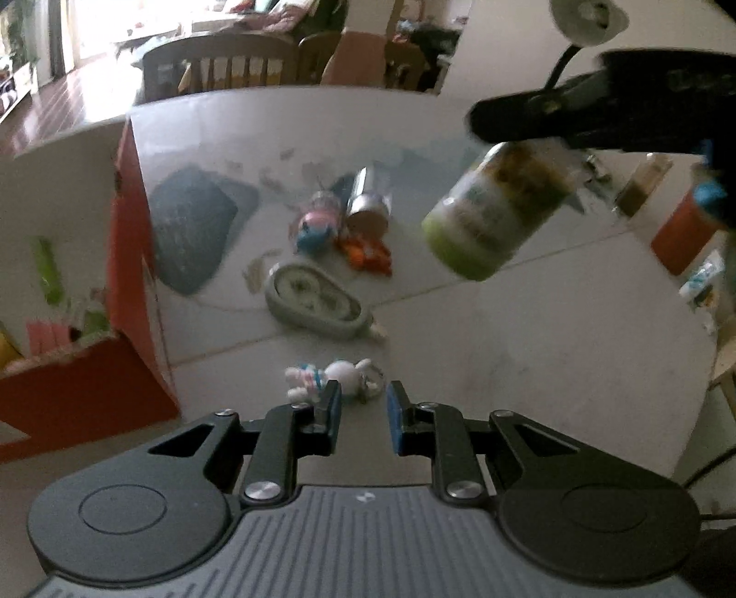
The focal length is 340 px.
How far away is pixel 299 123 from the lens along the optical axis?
0.436m

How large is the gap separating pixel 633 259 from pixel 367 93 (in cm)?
57.5

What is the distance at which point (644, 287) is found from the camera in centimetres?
42.6

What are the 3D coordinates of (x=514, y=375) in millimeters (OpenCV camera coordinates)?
(126, 58, 269)

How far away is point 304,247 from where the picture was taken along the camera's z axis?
27.6 cm

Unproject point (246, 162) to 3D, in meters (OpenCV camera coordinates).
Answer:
(-0.137, -0.166, 0.358)

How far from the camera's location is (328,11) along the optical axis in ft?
4.701

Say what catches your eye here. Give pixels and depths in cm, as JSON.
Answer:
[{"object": "small orange toy", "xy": [368, 253], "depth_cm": 29.1}, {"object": "grey avocado-shaped case", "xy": [318, 297], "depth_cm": 25.4}]

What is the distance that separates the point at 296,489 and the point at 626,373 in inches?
15.64

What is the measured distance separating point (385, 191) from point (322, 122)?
0.184 metres

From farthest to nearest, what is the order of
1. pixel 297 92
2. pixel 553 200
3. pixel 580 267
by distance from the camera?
pixel 297 92, pixel 580 267, pixel 553 200

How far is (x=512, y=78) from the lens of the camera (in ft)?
2.901

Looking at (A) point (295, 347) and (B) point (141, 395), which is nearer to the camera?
(B) point (141, 395)

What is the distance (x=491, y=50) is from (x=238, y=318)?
4.020 ft

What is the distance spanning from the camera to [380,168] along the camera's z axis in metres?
0.404

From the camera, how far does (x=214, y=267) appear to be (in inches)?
10.44

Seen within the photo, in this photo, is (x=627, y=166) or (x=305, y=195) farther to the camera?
(x=627, y=166)

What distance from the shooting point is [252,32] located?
2.284 feet
